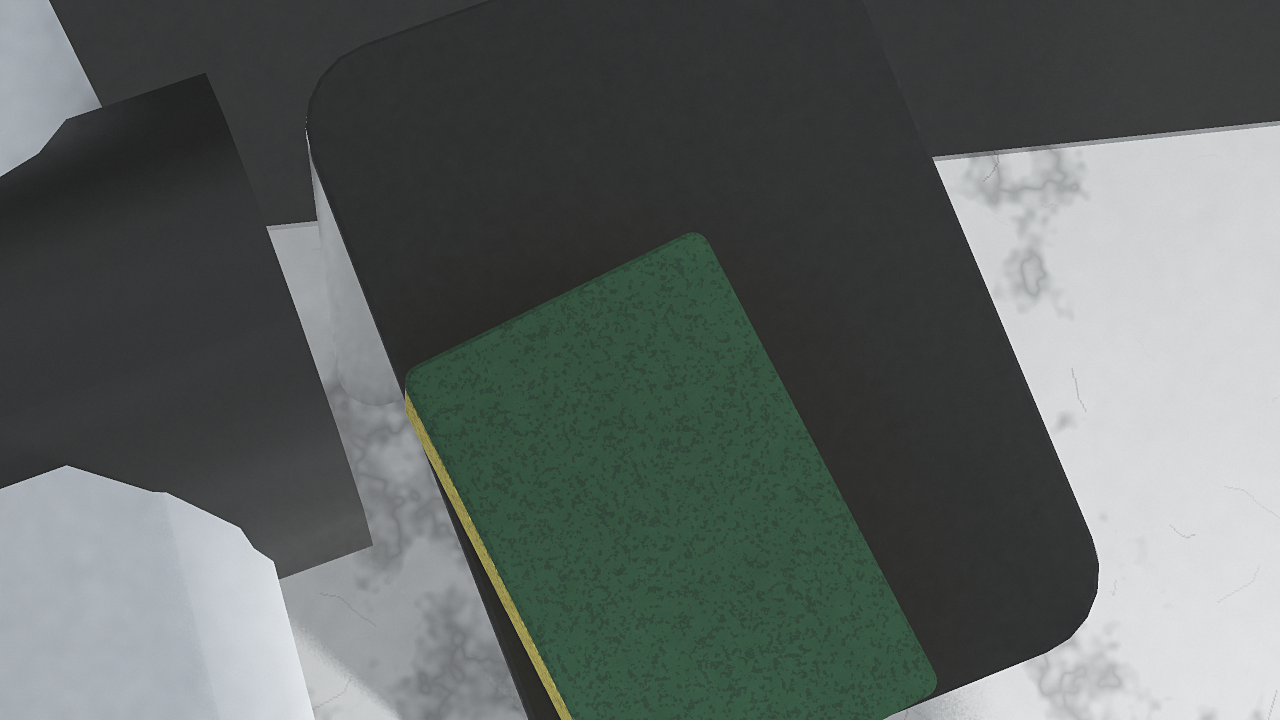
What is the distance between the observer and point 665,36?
579mm

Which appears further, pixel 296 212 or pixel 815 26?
pixel 296 212

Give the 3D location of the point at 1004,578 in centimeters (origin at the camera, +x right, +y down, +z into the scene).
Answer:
(7.4, 4.5, 56.4)

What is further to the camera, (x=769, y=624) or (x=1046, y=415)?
(x=1046, y=415)

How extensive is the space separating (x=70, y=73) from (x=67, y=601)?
9.5 centimetres

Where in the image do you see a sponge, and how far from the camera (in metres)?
(662, 508), 0.527 metres

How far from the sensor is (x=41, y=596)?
41.1 centimetres

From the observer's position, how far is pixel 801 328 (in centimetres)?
57.0

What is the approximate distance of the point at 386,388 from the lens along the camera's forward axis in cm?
81.2

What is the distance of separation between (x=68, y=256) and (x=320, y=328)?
0.421 metres

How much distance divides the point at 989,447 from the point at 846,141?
71mm

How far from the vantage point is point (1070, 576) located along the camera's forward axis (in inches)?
22.24

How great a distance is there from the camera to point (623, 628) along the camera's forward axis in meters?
0.522

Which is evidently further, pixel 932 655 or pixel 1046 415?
pixel 1046 415

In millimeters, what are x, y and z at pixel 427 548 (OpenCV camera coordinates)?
(-64, 57, 832)

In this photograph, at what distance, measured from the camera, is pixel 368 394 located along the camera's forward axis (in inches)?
32.27

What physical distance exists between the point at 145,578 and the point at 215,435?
24 millimetres

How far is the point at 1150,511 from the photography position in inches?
33.59
